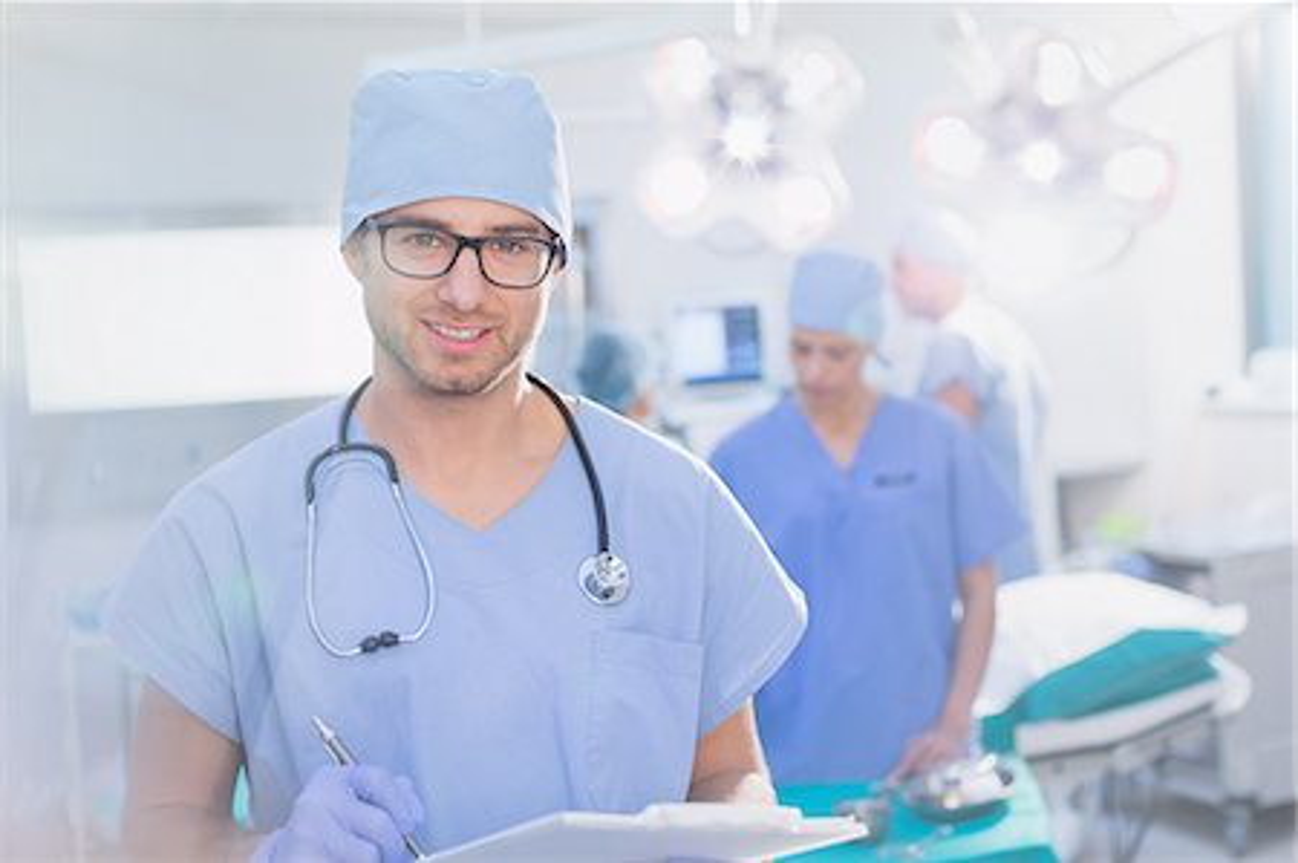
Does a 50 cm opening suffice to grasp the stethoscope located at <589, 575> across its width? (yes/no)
Yes.
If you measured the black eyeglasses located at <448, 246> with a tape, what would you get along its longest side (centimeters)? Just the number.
14.0
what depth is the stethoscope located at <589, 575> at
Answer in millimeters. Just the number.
1739
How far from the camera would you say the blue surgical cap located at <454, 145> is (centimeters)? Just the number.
165.9
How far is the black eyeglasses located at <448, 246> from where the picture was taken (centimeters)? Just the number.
164.2
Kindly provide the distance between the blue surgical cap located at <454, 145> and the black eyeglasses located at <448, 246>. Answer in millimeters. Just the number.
81
